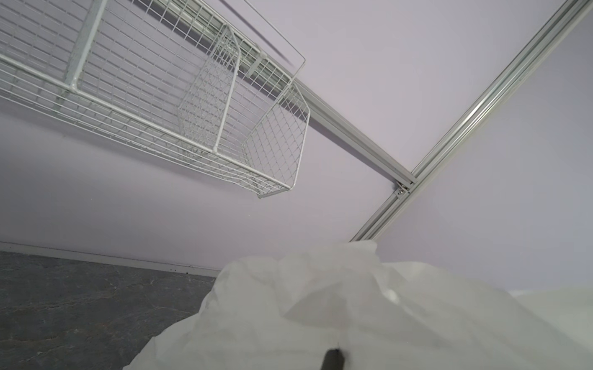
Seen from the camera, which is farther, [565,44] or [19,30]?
[565,44]

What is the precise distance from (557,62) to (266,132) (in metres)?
0.66

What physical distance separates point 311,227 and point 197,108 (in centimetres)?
37.5

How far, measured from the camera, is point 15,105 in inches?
14.93

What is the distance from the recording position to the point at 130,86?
0.40 meters

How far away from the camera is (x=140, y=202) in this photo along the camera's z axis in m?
0.50

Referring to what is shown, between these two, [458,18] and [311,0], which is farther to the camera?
[458,18]

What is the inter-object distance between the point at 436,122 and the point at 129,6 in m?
0.59

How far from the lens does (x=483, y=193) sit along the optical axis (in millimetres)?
602

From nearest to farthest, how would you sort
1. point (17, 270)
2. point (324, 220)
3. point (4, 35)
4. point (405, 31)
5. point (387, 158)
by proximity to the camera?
1. point (4, 35)
2. point (17, 270)
3. point (405, 31)
4. point (387, 158)
5. point (324, 220)

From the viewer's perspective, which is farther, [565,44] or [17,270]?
[565,44]

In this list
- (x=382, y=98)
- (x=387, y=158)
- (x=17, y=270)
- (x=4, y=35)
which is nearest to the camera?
(x=4, y=35)

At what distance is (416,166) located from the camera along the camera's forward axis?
27.68 inches

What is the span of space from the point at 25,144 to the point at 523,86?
90.2 cm

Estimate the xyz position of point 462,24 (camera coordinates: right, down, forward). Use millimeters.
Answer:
(315, -282, 510)

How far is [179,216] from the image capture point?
54.0cm

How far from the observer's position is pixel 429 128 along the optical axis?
640mm

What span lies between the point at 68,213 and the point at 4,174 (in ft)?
0.26

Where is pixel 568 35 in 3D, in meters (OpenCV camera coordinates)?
(0.615, -0.316, 0.575)

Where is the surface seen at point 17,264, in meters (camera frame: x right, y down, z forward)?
(-0.363, 0.102, 0.427)

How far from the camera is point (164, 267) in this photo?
0.56m

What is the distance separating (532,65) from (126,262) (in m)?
0.92

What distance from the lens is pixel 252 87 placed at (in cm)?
43.5
